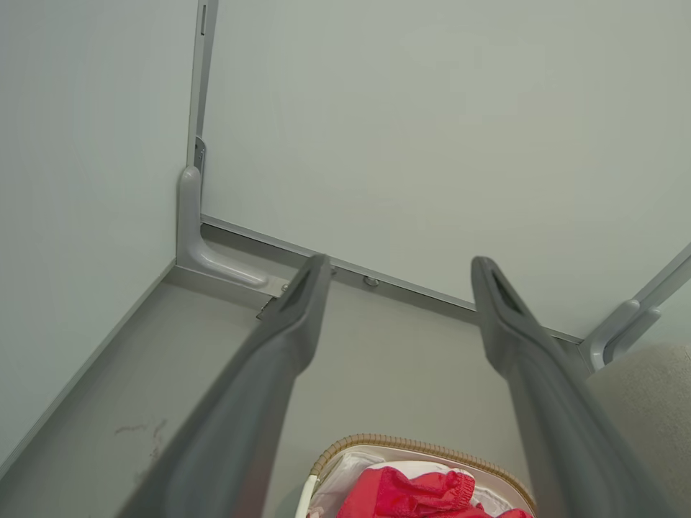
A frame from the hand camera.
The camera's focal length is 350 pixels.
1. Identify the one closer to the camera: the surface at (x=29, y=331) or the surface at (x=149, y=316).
surface at (x=29, y=331)
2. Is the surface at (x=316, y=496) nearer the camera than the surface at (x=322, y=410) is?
yes
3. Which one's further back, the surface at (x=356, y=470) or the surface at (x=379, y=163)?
surface at (x=379, y=163)
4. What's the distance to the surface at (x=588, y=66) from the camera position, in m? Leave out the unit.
0.469
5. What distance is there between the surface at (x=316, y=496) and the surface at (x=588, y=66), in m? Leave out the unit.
0.682
